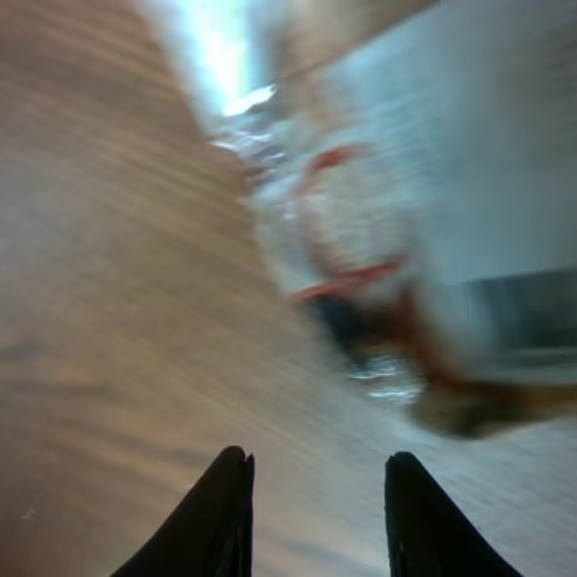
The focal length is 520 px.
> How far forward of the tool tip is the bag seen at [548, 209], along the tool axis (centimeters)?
1.4 centimeters
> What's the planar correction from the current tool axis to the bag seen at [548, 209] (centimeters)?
right: 3.7 centimeters; up: 4.6 centimeters
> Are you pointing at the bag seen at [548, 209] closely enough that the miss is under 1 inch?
no
